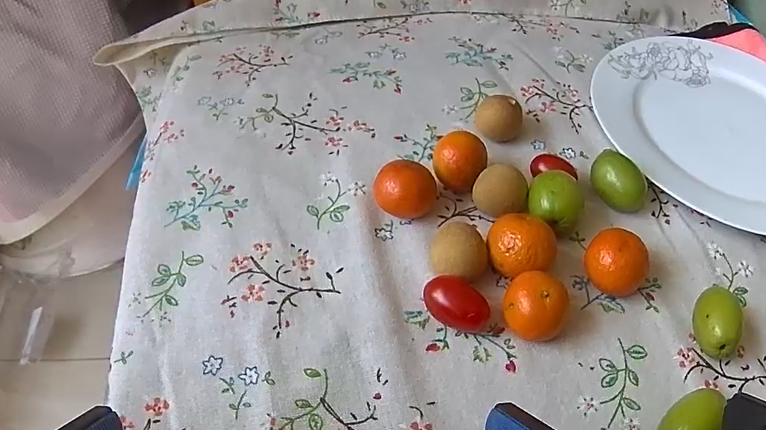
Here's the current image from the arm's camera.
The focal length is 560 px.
how big is the red cherry tomato at (456, 303) lengthwise
I need it in centimetres. 3 cm
open gripper how much for the red cherry tomato at (456, 303), in centimetres? 2 cm
Is the floral cloth at (298, 408) nearer to the camera than the bare white plate at (714, 125), or the other way round? the floral cloth
